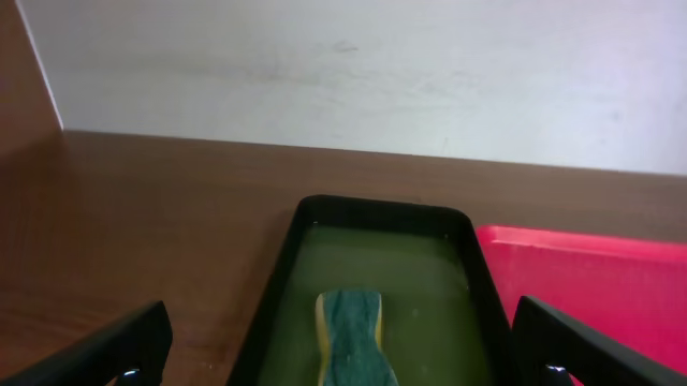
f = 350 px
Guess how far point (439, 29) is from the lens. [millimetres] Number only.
521
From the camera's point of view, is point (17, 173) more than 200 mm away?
Yes.
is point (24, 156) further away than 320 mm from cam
Yes.
